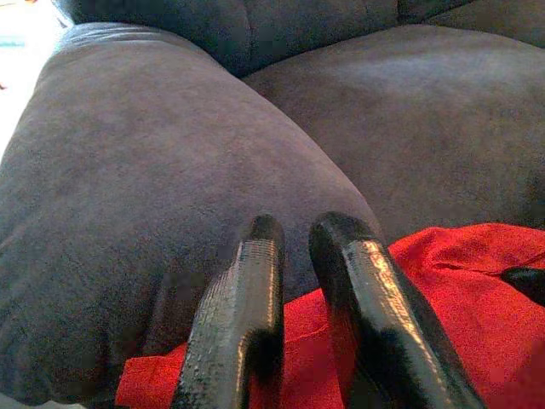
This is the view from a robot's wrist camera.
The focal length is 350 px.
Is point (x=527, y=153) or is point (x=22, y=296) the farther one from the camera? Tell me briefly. I'd go with point (x=527, y=153).
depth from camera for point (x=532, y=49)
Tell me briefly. Somewhere near 559 millimetres.
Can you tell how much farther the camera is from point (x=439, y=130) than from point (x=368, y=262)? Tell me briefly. It's 344 millimetres farther away.
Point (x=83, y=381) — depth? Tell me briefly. About 166 millimetres from the camera.
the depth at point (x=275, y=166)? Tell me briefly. Around 225 millimetres.
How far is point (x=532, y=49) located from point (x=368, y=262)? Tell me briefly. That's roughly 691 millimetres.
